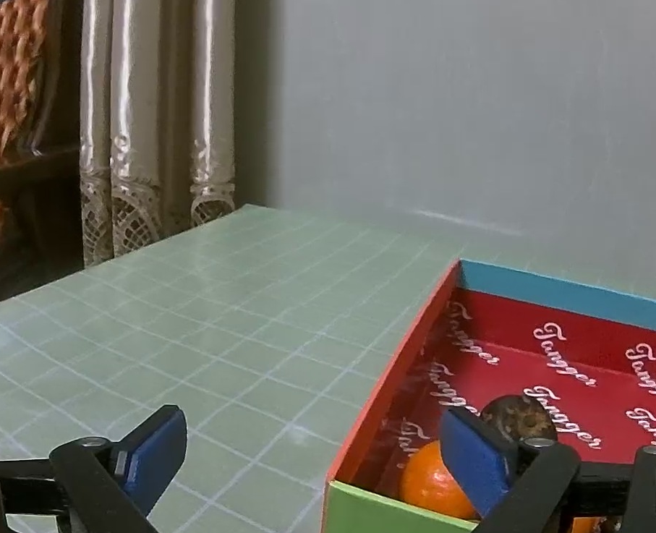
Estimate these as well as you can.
Question: How much distance separates the camera from point 149,63 (cm)? Format: JSON
Answer: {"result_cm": 62}

Question: Compared with point 66,231, is point 339,471 farther from the camera? Format: JSON
Answer: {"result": false}

Question: How far is point 167,10 from where the picture was taken (cm)? Format: JSON
Answer: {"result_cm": 62}

Question: Which of point 549,267 and point 107,244 is at the front, depth-wise? Format: JSON
Answer: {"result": "point 549,267"}

Question: From where this photo was taken, how far away is point 344,159 (cm)? Format: JSON
Answer: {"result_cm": 68}

Question: From point 149,63, how far is point 344,159 (cm)? Format: JSON
Answer: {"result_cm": 28}

